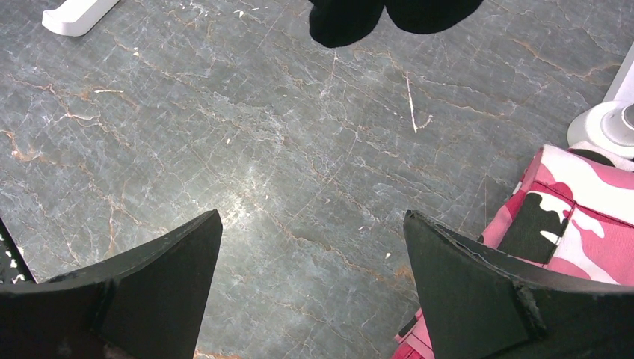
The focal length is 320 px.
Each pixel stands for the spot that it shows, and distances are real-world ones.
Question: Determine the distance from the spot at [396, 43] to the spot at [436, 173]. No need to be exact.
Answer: Around 15 cm, point to point.

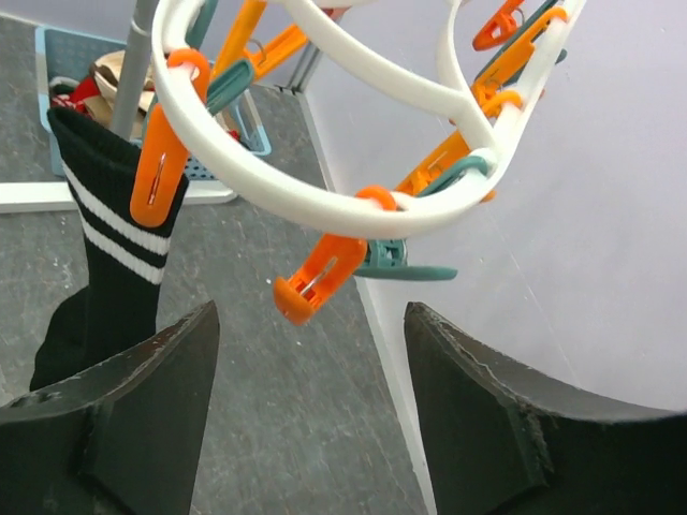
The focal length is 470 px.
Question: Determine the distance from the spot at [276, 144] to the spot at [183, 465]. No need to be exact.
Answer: Around 78 cm, point to point.

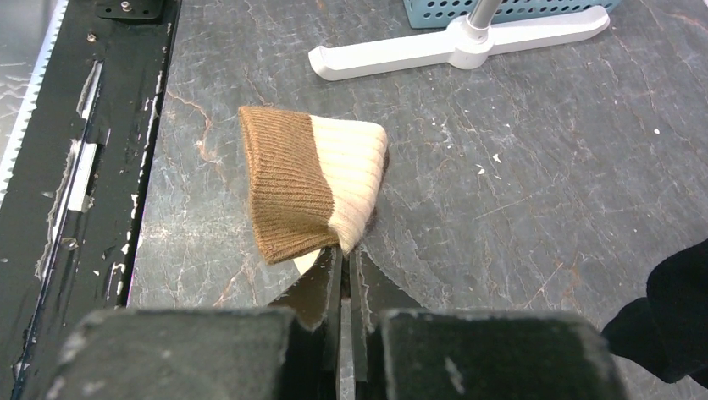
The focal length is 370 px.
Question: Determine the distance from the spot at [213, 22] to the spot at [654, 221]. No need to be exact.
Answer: Around 53 cm, point to point.

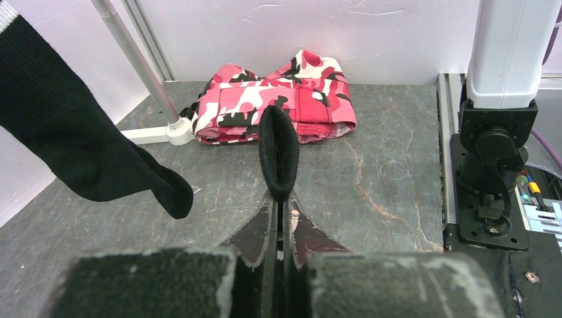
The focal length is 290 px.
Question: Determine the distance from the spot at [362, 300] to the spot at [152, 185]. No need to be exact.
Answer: Around 26 cm, point to point.

